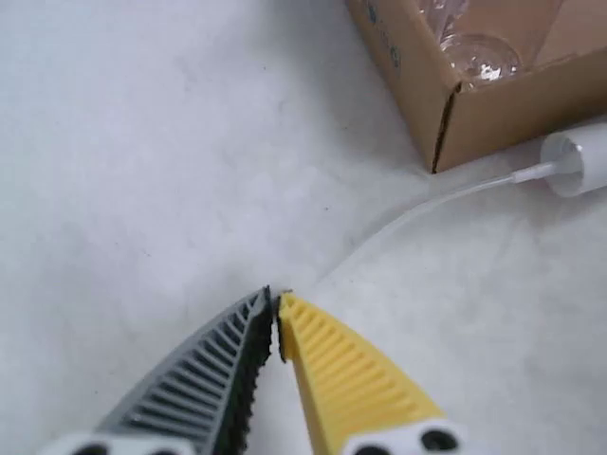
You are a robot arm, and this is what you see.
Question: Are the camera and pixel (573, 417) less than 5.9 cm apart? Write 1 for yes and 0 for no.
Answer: 0

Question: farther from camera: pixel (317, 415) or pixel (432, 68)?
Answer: Pixel (432, 68).

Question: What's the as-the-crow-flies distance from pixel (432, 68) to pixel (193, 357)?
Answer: 10.6 cm.

